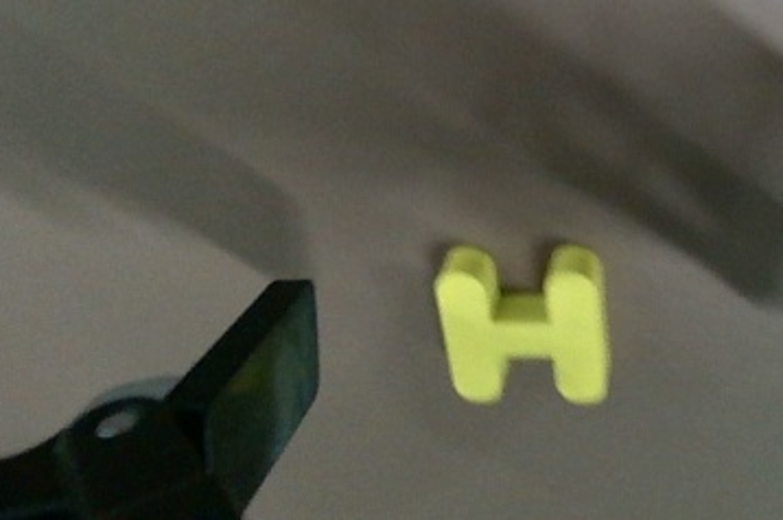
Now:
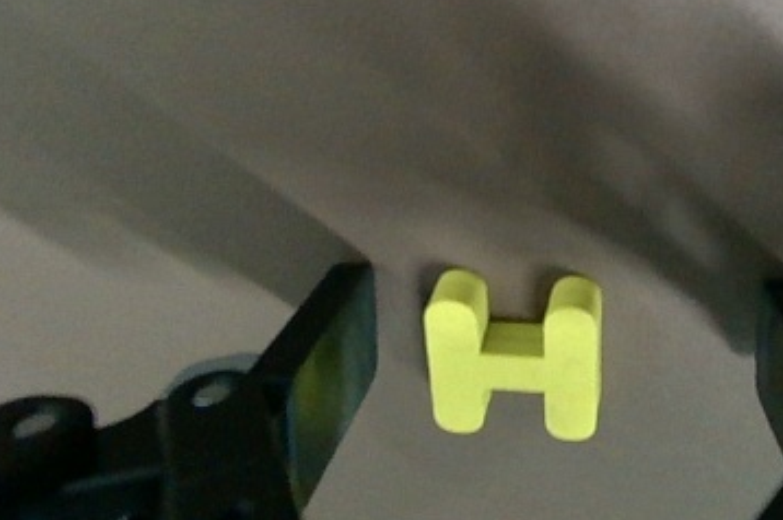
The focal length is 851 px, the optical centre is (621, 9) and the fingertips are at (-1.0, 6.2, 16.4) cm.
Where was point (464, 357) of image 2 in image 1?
[477, 327]
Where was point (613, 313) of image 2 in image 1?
[614, 280]
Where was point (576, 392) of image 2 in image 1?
[584, 356]
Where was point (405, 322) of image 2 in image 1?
[416, 295]
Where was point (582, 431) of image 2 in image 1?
[595, 395]
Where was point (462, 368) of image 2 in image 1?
[475, 337]
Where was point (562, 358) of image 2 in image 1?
[568, 325]
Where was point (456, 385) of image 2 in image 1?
[471, 354]
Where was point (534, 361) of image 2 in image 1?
[542, 328]
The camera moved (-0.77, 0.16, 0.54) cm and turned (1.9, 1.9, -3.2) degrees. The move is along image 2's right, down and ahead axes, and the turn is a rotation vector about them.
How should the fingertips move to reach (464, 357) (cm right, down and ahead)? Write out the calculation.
In image 1: (477, 327)
Lens distortion: small
Corrected for the turn = (477, 327) rotated by (-1.9, -1.9, 3.2) degrees = (427, 352)
Shift in x = 427 − 464 = -37 px
Pixels from centre = 427 − 621 = -194 px
Depth = (focal length × move right − pixels from centre × move ahead) ÷ shift = (851 × (-0.77) − (-194) × 0.54) ÷ (-37) = (-655.27 − (-104.76)) ÷ (-37) = -550.51 ÷ (-37) = 14.9 cm
Right of the camera = (x − centre x) × depth ÷ focal length = (464 − 621) × 14.9 ÷ 851 = -2.7 cm
Down from the camera = (y − centre y) × depth ÷ focal length = (357 − 9) × 14.9 ÷ 851 = 6.1 cm
From the fingertips = (right, down, depth) − fingertips = (-2.7, 6.1, 14.9) − (-1.0, 6.2, 16.4) = (-1.7, -0.1, -1.5) cm
Would the fingertips close on that exact spot? yes
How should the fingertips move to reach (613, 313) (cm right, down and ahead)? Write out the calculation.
In image 1: (614, 280)
Lens distortion: small
Corrected for the turn = (614, 280) rotated by (-1.9, -1.9, 3.2) degrees = (569, 310)
Shift in x = 569 − 613 = -44 px
Pixels from centre = 569 − 621 = -52 px
Depth = (focal length × move right − pixels from centre × move ahead) ÷ shift = (851 × (-0.77) − (-52) × 0.54) ÷ (-44) = (-655.27 − (-28.08)) ÷ (-44) = -627.19 ÷ (-44) = 14.3 cm
Right of the camera = (x − centre x) × depth ÷ focal length = (613 − 621) × 14.3 ÷ 851 = -0.1 cm
Down from the camera = (y − centre y) × depth ÷ focal length = (313 − 9) × 14.3 ÷ 851 = 5.1 cm
From the fingertips = (right, down, depth) − fingertips = (-0.1, 5.1, 14.3) − (-1.0, 6.2, 16.4) = (0.9, -1.1, -2.1) cm
Would the fingertips close on that exact spot? maybe
